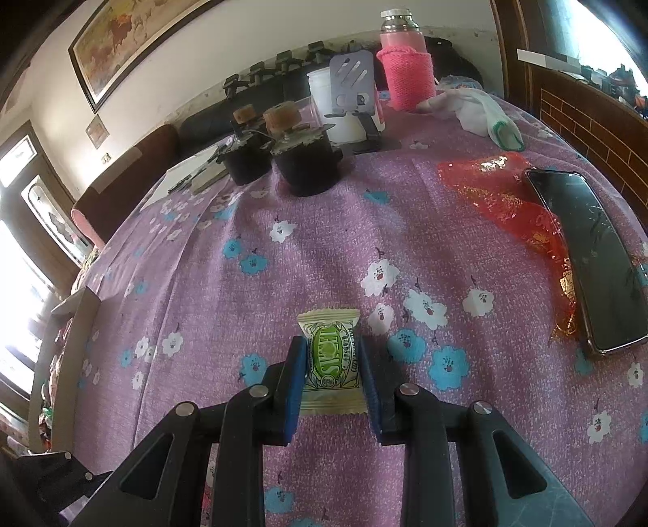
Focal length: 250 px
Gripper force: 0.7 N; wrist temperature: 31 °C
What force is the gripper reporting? 0.7 N
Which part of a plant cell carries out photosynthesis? The chloroplast
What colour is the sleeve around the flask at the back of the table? Bright pink
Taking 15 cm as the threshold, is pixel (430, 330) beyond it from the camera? no
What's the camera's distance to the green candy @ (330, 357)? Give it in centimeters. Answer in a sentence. The distance from the camera to the green candy @ (330, 357) is 11.0 cm.
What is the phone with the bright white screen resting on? The phone's screen is dark, not bright white, and it rests on the floral tablecloth.
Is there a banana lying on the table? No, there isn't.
